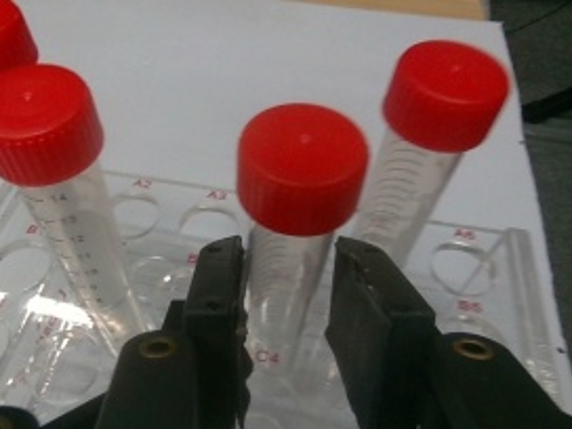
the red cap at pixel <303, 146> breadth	0.016 metres.
